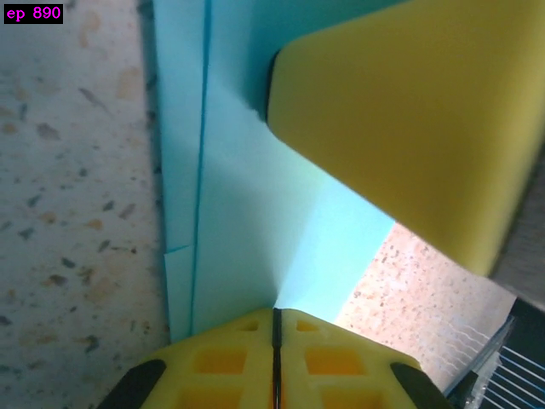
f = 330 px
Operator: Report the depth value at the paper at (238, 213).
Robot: 7.4 cm or so.
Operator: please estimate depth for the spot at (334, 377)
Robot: About 5.8 cm.
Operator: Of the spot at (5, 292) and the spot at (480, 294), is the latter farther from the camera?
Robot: yes
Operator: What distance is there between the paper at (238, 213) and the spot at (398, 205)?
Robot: Around 3.9 cm, point to point.
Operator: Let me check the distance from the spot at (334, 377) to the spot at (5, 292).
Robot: Looks like 5.5 cm.
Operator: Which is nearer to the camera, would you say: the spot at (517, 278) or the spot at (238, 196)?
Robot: The spot at (517, 278), I think.
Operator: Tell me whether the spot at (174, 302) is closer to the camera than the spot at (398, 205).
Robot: no
